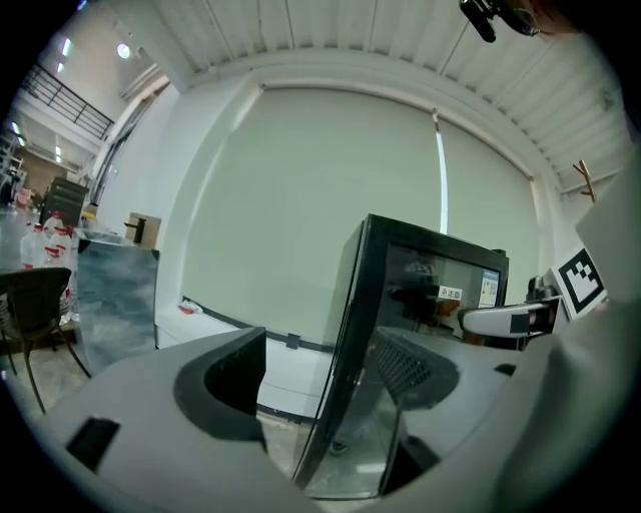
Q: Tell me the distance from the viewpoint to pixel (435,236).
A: about 23.2 cm
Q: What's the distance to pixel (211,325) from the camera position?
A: about 84.5 cm
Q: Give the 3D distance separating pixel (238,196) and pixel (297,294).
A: about 75.6 cm
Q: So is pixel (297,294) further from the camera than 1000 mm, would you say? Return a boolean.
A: false
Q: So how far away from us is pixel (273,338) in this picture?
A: about 89.2 cm
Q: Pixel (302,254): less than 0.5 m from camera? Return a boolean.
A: false
